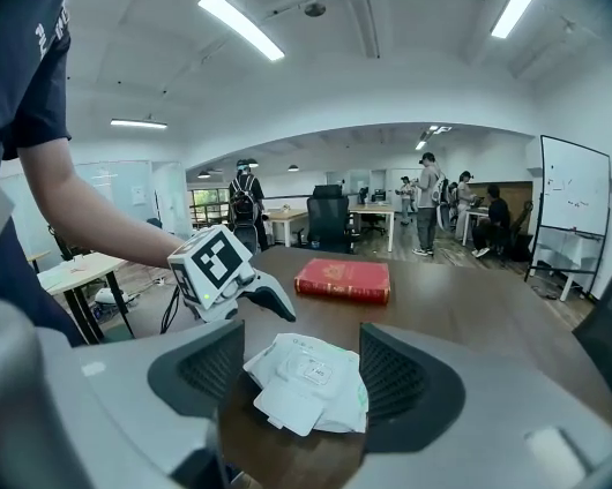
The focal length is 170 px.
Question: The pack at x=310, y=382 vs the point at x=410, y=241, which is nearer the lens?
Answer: the pack at x=310, y=382

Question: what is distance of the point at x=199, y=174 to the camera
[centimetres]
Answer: 466.9 cm

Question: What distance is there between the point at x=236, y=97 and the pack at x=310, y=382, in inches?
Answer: 189.0 in

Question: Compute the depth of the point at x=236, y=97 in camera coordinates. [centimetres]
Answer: 306.7 cm

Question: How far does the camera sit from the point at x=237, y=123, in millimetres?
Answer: 3299 mm

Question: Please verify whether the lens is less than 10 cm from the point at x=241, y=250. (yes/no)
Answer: no

